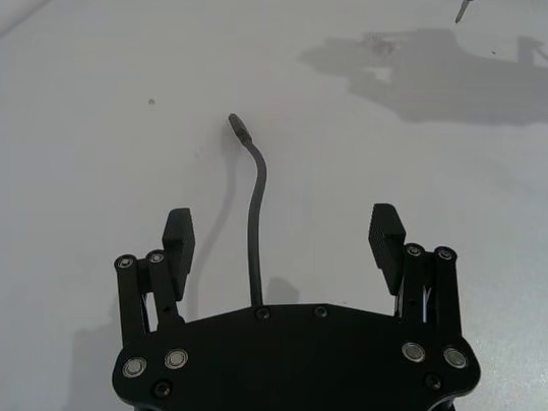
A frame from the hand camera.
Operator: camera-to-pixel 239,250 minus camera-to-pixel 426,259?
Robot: That's about 0.172m.
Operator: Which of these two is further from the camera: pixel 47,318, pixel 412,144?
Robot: I think pixel 412,144.
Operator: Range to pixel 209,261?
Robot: Pixel 209,261 sits about 0.316m away.
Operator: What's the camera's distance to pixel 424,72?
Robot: The camera is 0.381m from pixel 424,72.
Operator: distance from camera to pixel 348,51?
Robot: Somewhere near 0.406m.
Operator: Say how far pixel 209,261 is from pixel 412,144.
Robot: Approximately 0.197m.
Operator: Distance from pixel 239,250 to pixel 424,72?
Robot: It comes to 0.246m.
